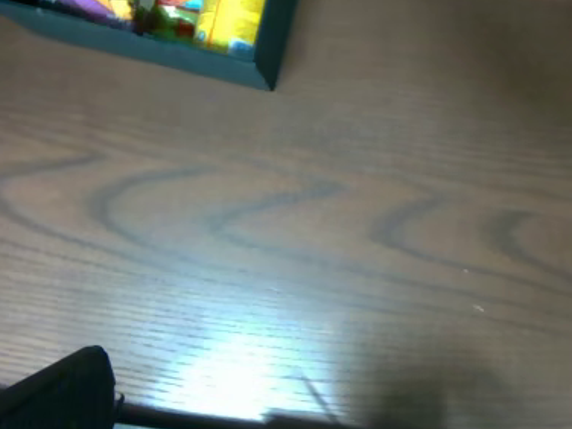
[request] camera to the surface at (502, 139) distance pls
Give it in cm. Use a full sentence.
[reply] Looking through the camera, the surface at (502, 139) is about 39.0 centimetres away.
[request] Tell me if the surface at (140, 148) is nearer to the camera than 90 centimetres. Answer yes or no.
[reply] Yes.
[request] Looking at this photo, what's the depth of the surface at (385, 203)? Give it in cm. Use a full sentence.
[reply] From where the picture was taken, the surface at (385, 203) is about 40.2 centimetres away.
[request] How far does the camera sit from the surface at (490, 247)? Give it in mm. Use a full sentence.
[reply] The estimated depth of the surface at (490, 247) from the camera is 392 millimetres.
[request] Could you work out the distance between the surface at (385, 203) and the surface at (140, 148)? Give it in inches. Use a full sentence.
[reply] The segment joining the surface at (385, 203) and the surface at (140, 148) has a length of 8.2 inches.
